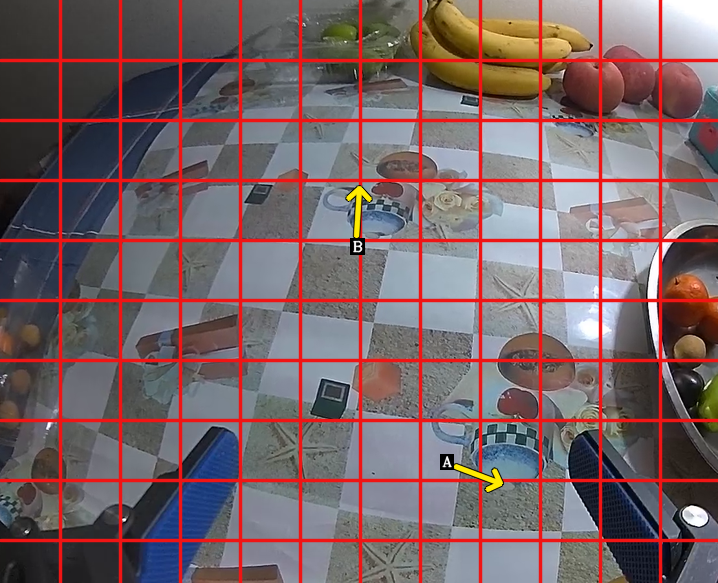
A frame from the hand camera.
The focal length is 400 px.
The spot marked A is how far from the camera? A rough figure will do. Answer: In this image, the depth of the spot marked A is roughly 20 cm.
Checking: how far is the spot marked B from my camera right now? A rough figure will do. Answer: The picture puts the spot marked B at a depth of 34 cm.
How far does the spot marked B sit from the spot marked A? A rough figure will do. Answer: distance from the spot marked A to the spot marked B is roughly 26 cm
